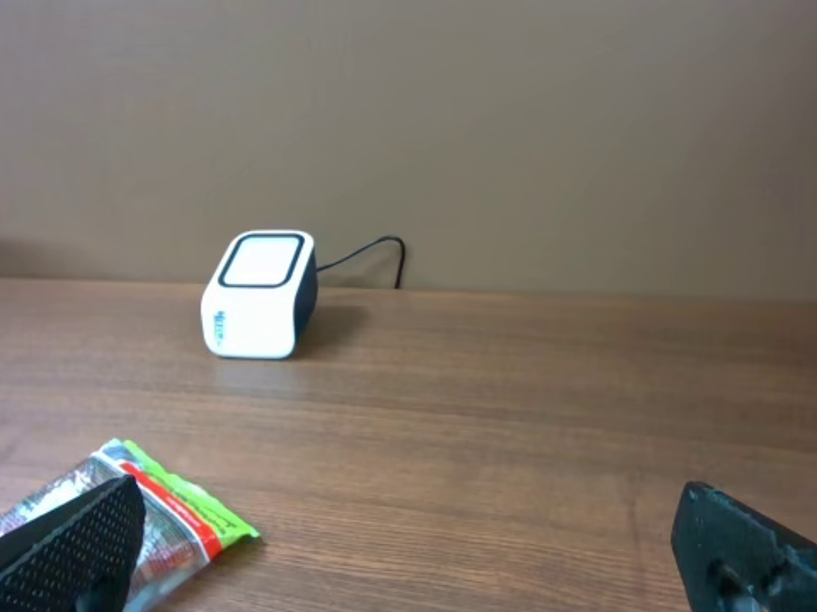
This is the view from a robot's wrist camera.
To center on the white barcode scanner, the arm must translate left.
Along where the gripper points, the separation between its tips and the white barcode scanner is 38.3 centimetres.
